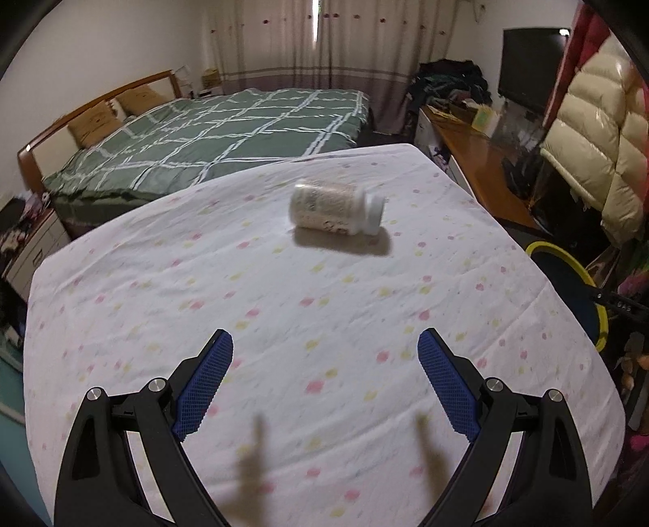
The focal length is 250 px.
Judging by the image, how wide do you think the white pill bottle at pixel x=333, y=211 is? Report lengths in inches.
It measures about 1.8 inches.
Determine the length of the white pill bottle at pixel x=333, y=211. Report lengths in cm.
It comes to about 8.2 centimetres.
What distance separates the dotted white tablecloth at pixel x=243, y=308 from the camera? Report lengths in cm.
18.2 centimetres.
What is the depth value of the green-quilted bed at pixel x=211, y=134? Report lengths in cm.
About 99.5 centimetres.
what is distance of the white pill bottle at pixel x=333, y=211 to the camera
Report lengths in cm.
The white pill bottle at pixel x=333, y=211 sits about 21.2 centimetres away.
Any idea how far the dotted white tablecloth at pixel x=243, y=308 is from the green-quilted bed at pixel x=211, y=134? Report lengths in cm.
115.7 centimetres or so.
